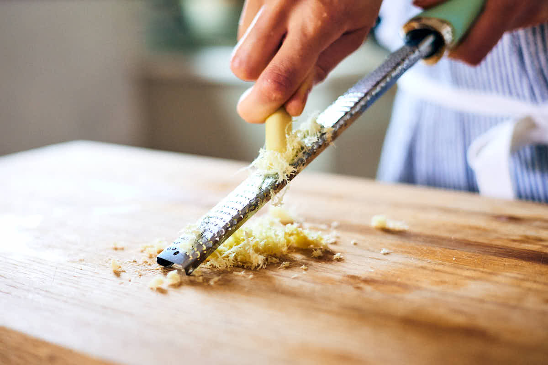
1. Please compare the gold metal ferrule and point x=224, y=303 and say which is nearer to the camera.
point x=224, y=303
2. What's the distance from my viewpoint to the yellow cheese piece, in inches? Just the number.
14.8
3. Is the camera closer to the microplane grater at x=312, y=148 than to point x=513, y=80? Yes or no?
yes
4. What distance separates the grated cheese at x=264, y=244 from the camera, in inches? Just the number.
15.1
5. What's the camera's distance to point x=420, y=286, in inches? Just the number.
13.6
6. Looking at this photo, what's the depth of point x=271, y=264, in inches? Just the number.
14.7
